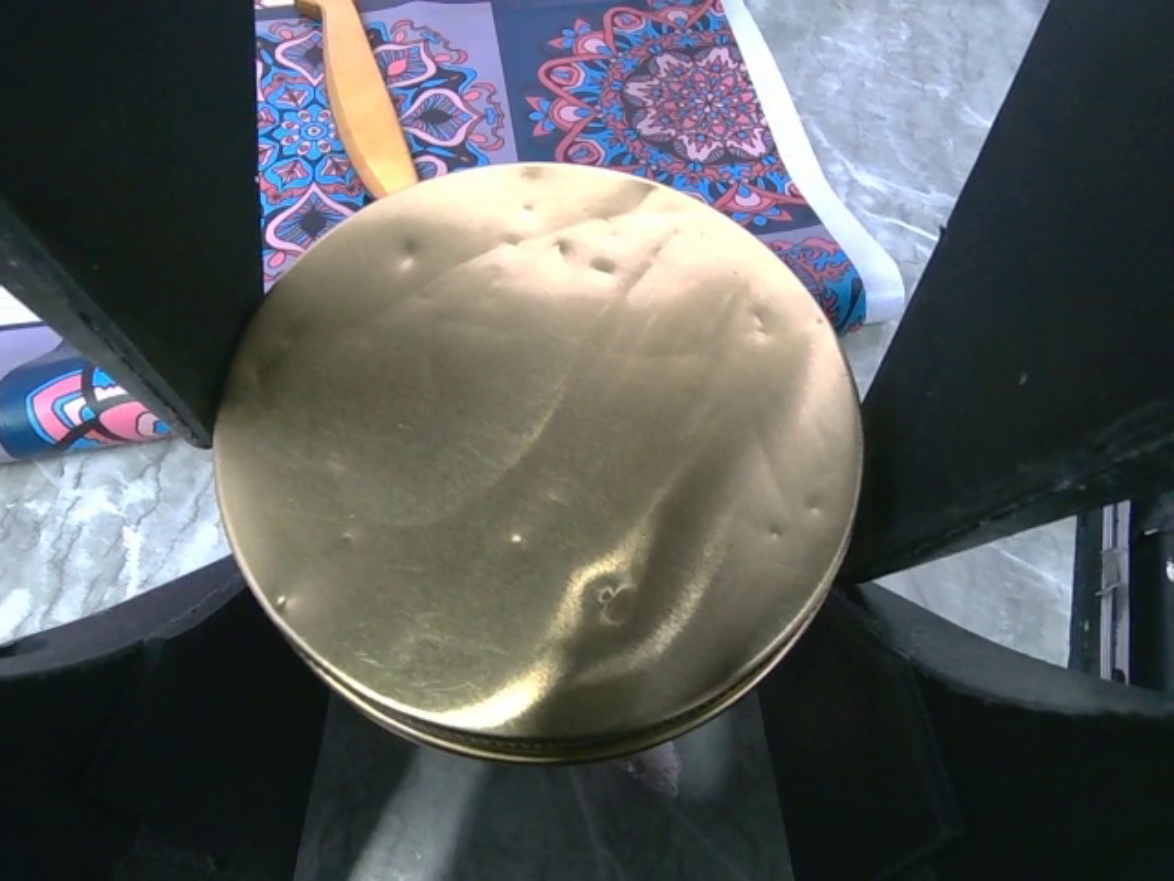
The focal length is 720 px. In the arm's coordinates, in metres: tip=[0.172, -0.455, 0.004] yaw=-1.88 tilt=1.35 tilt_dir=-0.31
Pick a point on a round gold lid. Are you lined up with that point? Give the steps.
Round gold lid: at (532, 441)
Spot straight below the gripper: (556, 530)
Offset right in the image ≈ -0.001 m
Offset up in the image ≈ -0.012 m (measured parallel to the ground, though from here the point appears above the landing spot)
Image right, in the arm's axes = (cos(yaw), sin(yaw)) = (cos(-1.88), sin(-1.88)) = (-0.304, -0.953)
Image up, in the arm's axes = (-sin(yaw), cos(yaw)) = (0.953, -0.304)
Move = offset right × image right + offset up × image up = -0.001 × (-0.304, -0.953) + (-0.012) × (0.953, -0.304) = (-0.011, 0.005) m
Goal = tip + move = (0.172, -0.455) + (-0.011, 0.005) = (0.161, -0.450) m
Length of the move = √((-0.011)² + 0.005²) = 0.012 m
Lined up (within 0.02 m)? 0.012 < 0.02, so yes
